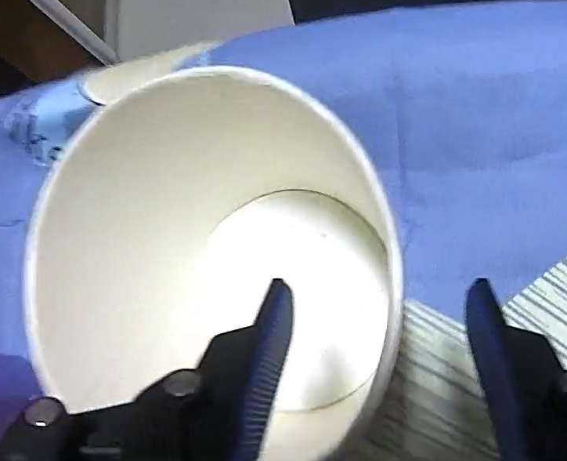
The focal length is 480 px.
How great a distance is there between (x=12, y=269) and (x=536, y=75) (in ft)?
1.173

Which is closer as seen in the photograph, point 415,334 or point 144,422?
point 144,422

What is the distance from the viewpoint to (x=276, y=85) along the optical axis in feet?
0.450

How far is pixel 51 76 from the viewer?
4.595 feet

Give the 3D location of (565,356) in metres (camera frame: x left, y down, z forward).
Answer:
(-0.120, 0.059, 0.180)

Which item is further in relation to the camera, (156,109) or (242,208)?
(242,208)

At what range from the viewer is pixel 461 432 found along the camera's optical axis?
19.3cm

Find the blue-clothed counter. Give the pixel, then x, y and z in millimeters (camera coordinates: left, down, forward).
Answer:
[540,146], at (-115, -37, 192)

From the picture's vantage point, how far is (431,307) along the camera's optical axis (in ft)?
0.682

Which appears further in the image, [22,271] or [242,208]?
[22,271]

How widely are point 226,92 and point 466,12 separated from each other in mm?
138

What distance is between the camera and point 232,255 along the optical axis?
0.216 meters

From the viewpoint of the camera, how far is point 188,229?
209 millimetres

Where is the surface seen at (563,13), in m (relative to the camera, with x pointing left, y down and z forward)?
(-0.135, -0.106, 0.190)

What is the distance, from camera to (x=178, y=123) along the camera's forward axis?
6.72 inches

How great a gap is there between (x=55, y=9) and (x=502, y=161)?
4.159 feet

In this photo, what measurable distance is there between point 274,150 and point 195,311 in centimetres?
8.3

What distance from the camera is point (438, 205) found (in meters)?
0.212
